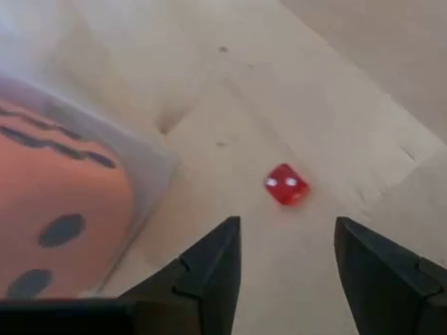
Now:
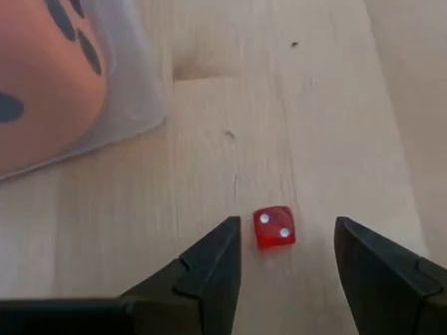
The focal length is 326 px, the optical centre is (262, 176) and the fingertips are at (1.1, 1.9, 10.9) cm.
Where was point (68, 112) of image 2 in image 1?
[110, 201]
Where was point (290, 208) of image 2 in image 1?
[289, 164]
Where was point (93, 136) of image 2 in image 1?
[140, 207]
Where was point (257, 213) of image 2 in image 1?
[266, 182]
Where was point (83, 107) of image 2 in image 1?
[118, 193]
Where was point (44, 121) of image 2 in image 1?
[102, 216]
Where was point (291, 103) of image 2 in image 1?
[248, 90]
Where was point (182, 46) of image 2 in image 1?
[155, 113]
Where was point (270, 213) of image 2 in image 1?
[275, 175]
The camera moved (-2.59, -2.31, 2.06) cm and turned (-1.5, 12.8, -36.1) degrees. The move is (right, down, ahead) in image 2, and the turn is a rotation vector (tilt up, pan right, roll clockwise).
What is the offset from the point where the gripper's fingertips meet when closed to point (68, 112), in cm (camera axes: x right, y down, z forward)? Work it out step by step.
Same point in image 1: (110, 201)
Lens distortion: small
Without the rotation = (110, 201) rotated by (1.5, -12.8, 36.1) degrees = (34, 63)
Shift in y = 63 - 112 = -49 px
Pixels from centre = 63 - 176 = -113 px
Depth = (focal length * move down - pixels from centre * move ahead) / shift = (326 * (-2.31) - (-113) * 2.06) / (-49) = (-753.06 - (-232.78)) / (-49) = -520.28 / (-49) = 10.6 cm
Right of the camera = (x - centre x) * depth / focal length = (68 - 262) * 10.6 / 326 = -6.3 cm
Down from the camera = (y - centre y) * depth / focal length = (112 - 176) * 10.6 / 326 = -2.1 cm
From the fingertips = (right, down, depth) - fingertips = (-6.3, -2.1, 10.6) - (1.1, 1.9, 10.9) = (-7.4, -4.0, -0.3) cm
Between the fingers? no
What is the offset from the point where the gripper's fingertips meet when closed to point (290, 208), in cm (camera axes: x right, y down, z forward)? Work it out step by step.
Same point in image 1: (289, 164)
Lens distortion: small
Without the rotation = (289, 164) rotated by (1.5, -12.8, 36.1) degrees = (225, 152)
Shift in x = 225 - 290 = -65 px
Pixels from centre = 225 - 262 = -37 px
Depth = (focal length * move right - pixels from centre * move ahead) / shift = (326 * (-2.59) - (-37) * 2.06) / (-65) = (-844.34 - (-76.22)) / (-65) = -768.12 / (-65) = 11.8 cm
Right of the camera = (x - centre x) * depth / focal length = (290 - 262) * 11.8 / 326 = 1.0 cm
Down from the camera = (y - centre y) * depth / focal length = (208 - 176) * 11.8 / 326 = 1.2 cm
From the fingertips = (right, down, depth) - fingertips = (1.0, 1.2, 11.8) - (1.1, 1.9, 10.9) = (-0.1, -0.7, 0.9) cm
Between the fingers? maybe
